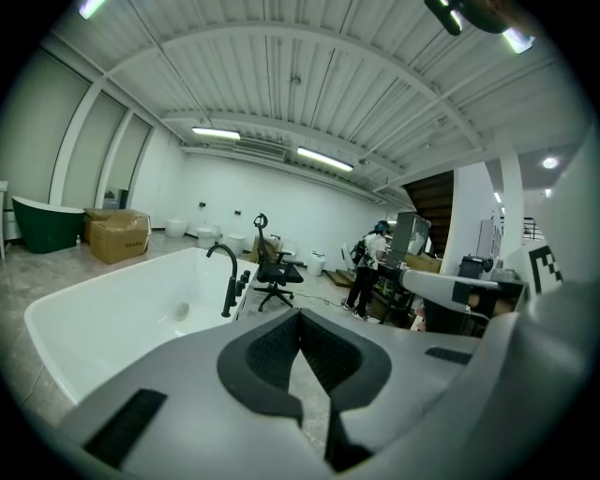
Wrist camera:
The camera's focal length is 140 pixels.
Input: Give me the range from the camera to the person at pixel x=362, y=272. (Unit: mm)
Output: Approx. 2137mm
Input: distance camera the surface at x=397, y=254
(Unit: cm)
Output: Approx. 261.6cm
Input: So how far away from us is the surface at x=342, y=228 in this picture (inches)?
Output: Approx. 165.2in
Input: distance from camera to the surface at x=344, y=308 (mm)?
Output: Approx. 2225mm
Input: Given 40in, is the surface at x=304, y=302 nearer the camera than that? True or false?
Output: False
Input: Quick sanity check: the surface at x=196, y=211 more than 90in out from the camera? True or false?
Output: True
